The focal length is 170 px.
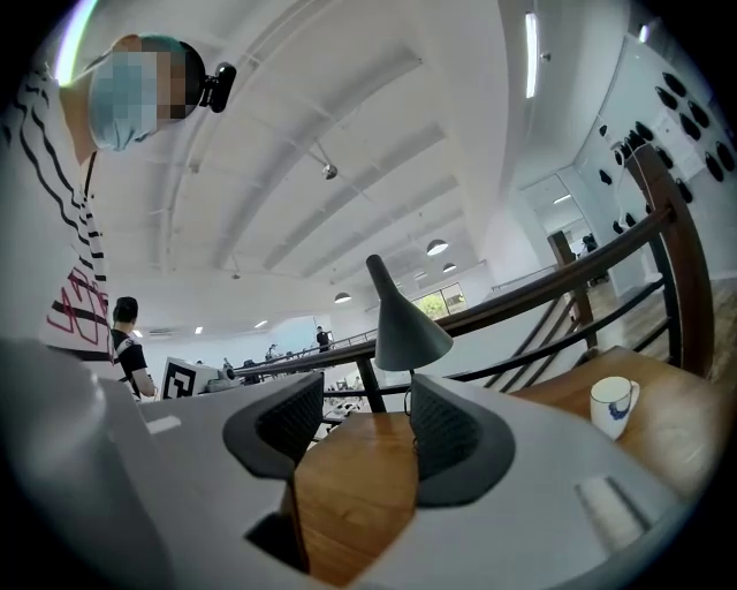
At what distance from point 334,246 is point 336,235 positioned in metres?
0.499

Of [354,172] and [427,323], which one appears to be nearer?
[427,323]

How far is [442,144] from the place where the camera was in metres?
2.805

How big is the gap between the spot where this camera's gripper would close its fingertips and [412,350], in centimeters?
20.6

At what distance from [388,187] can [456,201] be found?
230.7 centimetres

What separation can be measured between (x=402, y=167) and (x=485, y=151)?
1.863 metres

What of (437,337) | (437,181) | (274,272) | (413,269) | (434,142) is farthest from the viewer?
(413,269)

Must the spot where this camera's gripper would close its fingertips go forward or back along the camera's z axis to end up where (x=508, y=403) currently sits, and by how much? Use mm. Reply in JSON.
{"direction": "back", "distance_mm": 51}

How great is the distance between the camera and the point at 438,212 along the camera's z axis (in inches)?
191.53

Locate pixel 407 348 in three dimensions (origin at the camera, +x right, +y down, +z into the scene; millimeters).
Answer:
(74, 101, 292)

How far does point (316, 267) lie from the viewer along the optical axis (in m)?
5.977

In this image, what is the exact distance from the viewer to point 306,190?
325.0cm

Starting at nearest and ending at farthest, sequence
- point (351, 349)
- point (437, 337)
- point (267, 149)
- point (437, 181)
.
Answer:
point (437, 337) → point (351, 349) → point (267, 149) → point (437, 181)

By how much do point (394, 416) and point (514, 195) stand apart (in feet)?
12.796

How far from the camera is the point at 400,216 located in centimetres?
464.3

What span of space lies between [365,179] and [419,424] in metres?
4.161

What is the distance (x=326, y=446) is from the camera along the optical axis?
0.540 metres

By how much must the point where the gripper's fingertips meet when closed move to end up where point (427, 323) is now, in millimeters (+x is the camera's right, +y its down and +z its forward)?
(129, 10, 216)

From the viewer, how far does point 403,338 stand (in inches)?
12.02

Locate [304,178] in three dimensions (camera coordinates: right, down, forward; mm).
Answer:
(-1155, -2171, 2929)

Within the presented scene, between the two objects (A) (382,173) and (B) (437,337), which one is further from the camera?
(A) (382,173)

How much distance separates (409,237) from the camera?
561.1 centimetres

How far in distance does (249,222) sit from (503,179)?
469.1cm

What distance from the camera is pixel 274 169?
2523 millimetres

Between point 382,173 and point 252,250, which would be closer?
point 382,173

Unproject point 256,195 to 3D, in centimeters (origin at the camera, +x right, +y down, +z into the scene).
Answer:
(-211.9, -186.7, 284.7)

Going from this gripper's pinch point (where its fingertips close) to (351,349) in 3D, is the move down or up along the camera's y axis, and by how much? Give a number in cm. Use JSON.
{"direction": "down", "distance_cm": 25.3}
